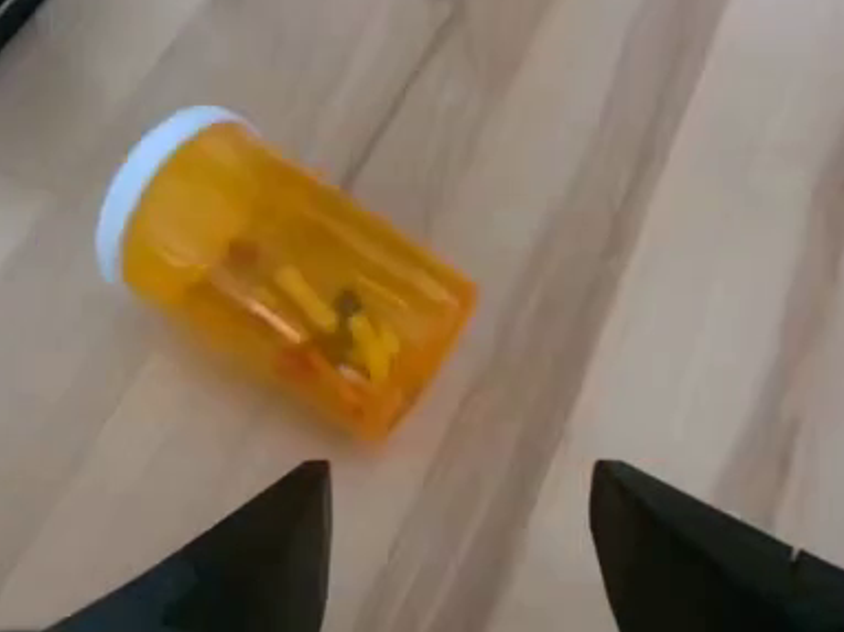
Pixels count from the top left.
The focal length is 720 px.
**Question:** Estimate depth: the white cap. In cm, please.
**Answer:** approx. 13.8 cm

**Question:** I'd like the real length of the orange white-capped medicine bottle, please. In cm, please.
**Answer:** approx. 7.1 cm

**Question:** teleop here, will the orange white-capped medicine bottle fit between the pads at 7 cm open? True or false?
**Answer:** true

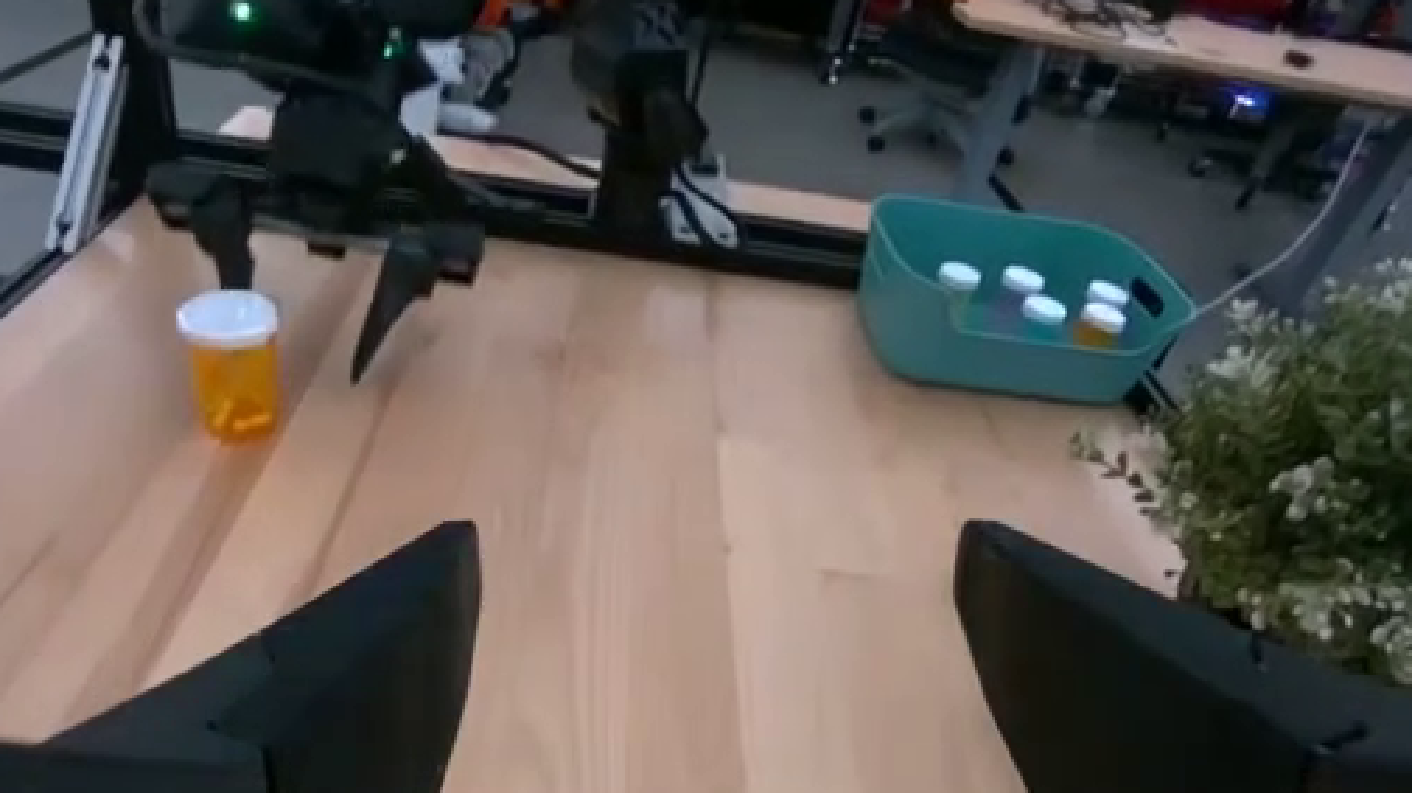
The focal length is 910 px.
**Question:** Estimate depth: the orange white-capped medicine bottle @ <228, 320>. In cm, please.
**Answer:** approx. 43.6 cm

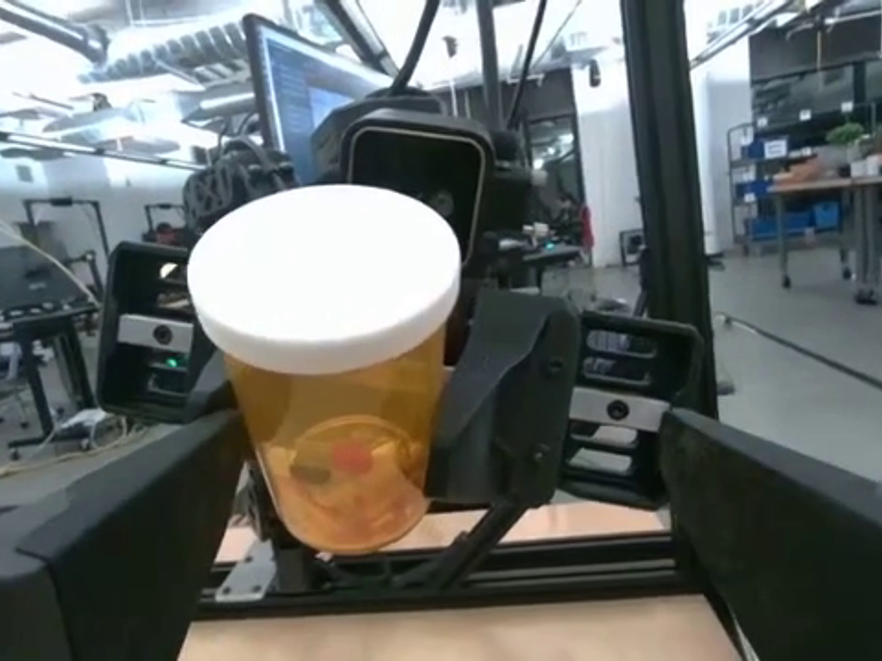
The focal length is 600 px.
**Question:** Estimate depth: the white cap. In cm, please.
**Answer:** approx. 10.1 cm

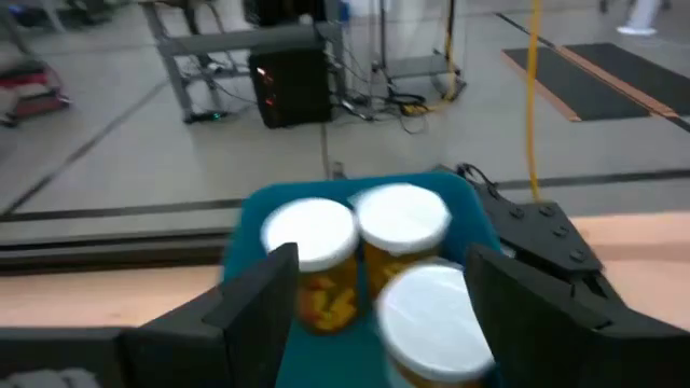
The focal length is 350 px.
**Question:** Estimate depth: the white cap @ <313, 221>. In cm, please.
**Answer:** approx. 17.1 cm

